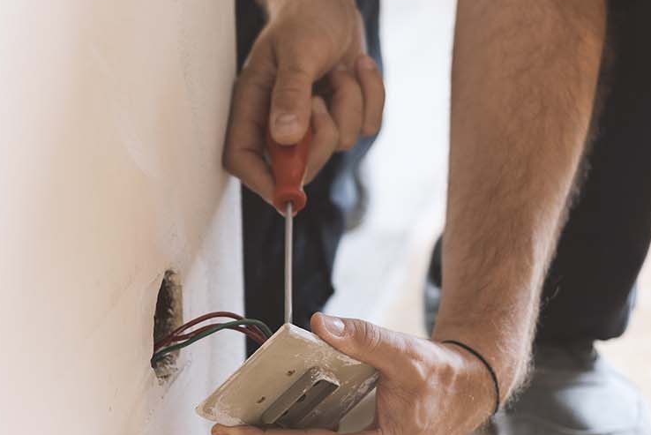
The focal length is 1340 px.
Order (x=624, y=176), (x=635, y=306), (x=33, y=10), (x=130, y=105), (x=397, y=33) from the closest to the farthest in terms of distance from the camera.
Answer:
(x=33, y=10)
(x=130, y=105)
(x=624, y=176)
(x=635, y=306)
(x=397, y=33)

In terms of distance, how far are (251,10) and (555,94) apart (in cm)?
35

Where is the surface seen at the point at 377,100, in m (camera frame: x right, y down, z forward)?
(0.04, -0.08, 0.96)

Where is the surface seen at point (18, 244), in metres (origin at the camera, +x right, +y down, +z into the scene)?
(-0.14, 0.01, 0.61)

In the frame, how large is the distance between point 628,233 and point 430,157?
739 mm

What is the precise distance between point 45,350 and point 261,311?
490 mm

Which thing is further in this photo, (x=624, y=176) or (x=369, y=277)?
(x=369, y=277)

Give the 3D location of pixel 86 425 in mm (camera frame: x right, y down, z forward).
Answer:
(-127, 111, 705)

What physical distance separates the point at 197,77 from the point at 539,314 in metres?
0.43

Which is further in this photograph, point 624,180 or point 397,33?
point 397,33

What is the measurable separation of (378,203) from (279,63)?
0.76 metres

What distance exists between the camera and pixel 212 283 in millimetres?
907

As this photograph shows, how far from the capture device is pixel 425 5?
99.6 inches

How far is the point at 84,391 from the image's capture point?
0.70m

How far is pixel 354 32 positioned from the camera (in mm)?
985

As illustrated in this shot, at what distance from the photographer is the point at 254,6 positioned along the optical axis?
118cm

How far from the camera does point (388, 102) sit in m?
2.05

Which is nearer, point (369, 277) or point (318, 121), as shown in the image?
point (318, 121)

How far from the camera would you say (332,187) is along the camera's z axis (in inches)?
50.1

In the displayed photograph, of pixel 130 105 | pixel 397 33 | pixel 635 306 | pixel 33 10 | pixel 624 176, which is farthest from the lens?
pixel 397 33

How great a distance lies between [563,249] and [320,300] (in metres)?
0.22

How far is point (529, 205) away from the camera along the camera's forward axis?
0.90 metres
